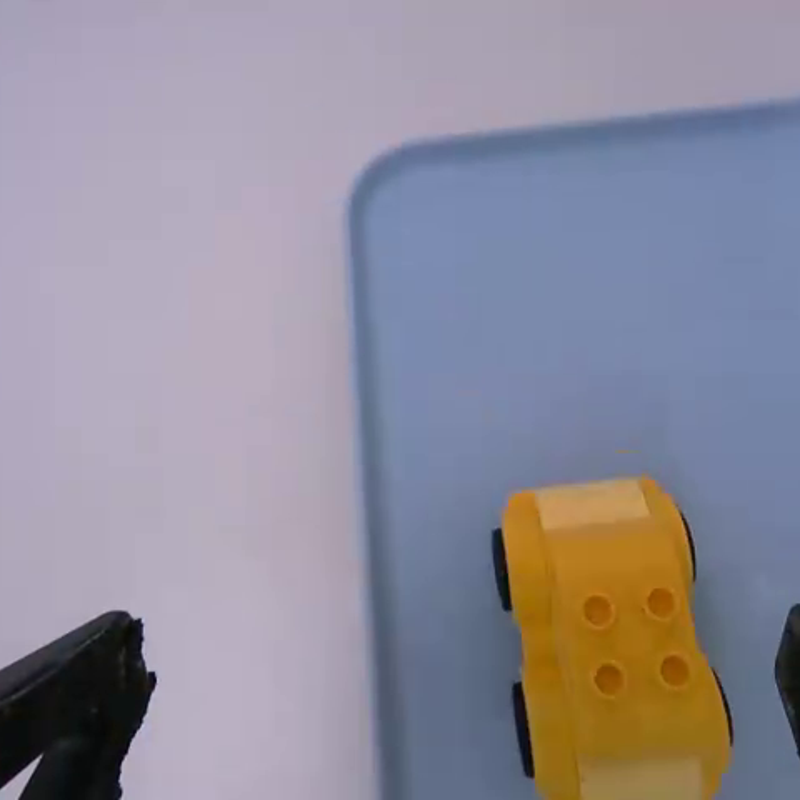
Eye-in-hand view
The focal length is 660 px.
the car at pixel (615, 609) forward separation from fingertips along the gripper's pointing direction	0.059 m
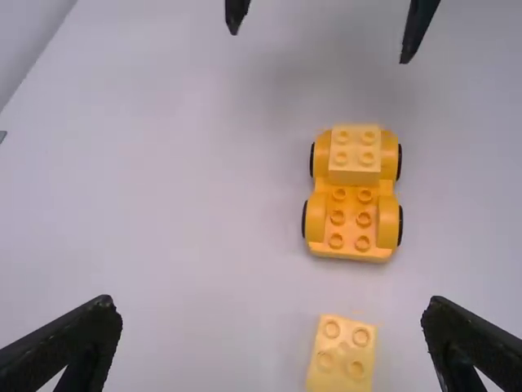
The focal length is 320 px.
the loose block forward separation from fingertips along the gripper's pointing direction	0.045 m
